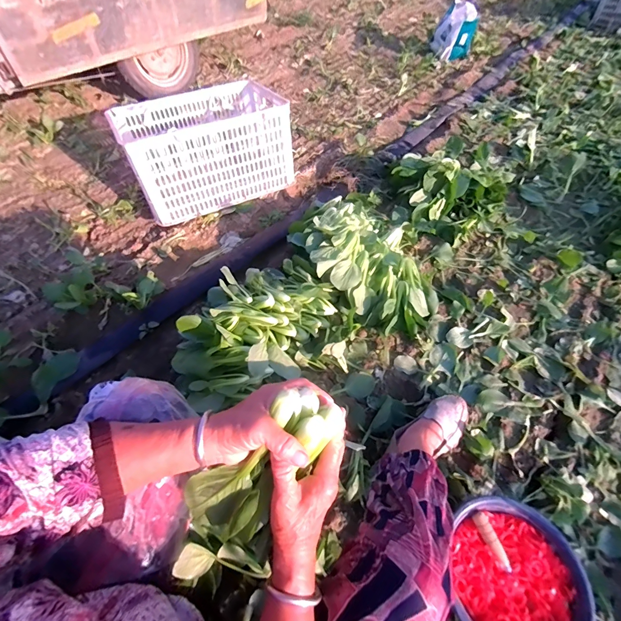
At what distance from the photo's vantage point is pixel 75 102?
81.75 inches

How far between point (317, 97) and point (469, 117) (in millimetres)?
935

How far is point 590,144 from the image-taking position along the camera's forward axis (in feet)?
5.383

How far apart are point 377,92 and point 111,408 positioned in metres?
2.433

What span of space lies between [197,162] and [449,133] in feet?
4.352

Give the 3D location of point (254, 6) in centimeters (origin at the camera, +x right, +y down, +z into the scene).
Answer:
(-36.5, -199.0, 213.7)

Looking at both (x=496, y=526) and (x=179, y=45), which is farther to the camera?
(x=179, y=45)

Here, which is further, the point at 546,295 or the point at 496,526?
the point at 546,295

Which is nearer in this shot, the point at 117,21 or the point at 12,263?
the point at 12,263

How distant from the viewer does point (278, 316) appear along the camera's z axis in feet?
2.972

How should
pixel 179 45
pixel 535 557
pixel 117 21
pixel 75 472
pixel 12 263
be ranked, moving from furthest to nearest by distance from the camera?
pixel 179 45 → pixel 117 21 → pixel 12 263 → pixel 535 557 → pixel 75 472

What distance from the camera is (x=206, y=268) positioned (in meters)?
1.153

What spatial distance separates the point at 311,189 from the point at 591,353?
1173 mm

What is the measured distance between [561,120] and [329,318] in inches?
75.34

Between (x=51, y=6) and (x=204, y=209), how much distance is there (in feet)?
4.101

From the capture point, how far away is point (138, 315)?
1.016 m

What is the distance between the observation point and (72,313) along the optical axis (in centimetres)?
104.6

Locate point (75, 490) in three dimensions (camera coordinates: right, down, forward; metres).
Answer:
(-0.220, 0.168, 0.305)

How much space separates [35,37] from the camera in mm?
1498

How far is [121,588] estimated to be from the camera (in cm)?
37.7

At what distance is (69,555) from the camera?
35.8 centimetres

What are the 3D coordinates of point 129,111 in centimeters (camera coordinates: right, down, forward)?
(-71.6, -78.7, 129.6)

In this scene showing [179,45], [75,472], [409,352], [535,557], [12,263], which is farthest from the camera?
[179,45]
